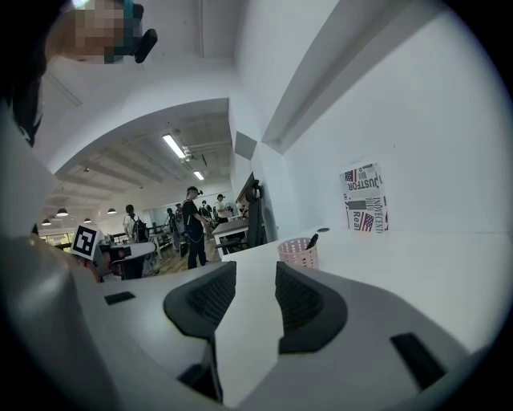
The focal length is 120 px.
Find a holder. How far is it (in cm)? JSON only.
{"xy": [298, 254], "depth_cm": 21.4}
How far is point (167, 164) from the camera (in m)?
3.824
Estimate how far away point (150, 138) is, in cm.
227.2
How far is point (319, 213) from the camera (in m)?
0.711
